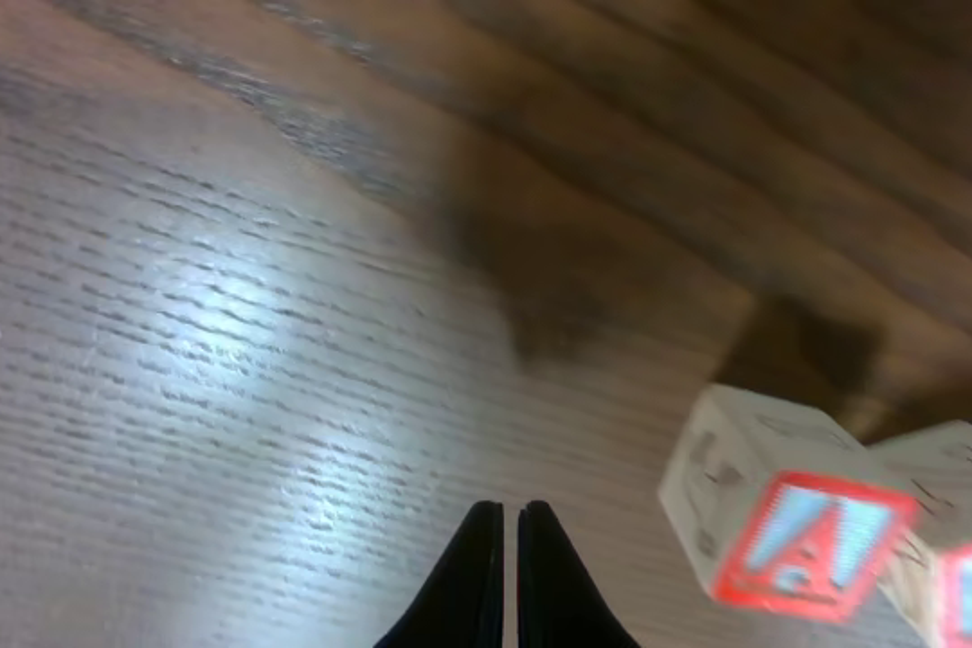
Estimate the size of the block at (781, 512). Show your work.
True span: about 4.2 cm
Opposite edges: (738, 604), (826, 416)
Span in pixels = sqrt((826 - 738)^2 + (604 - 416)^2) = 208 px
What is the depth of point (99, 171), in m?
0.10
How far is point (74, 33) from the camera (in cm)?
9.0
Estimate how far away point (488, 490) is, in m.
0.13
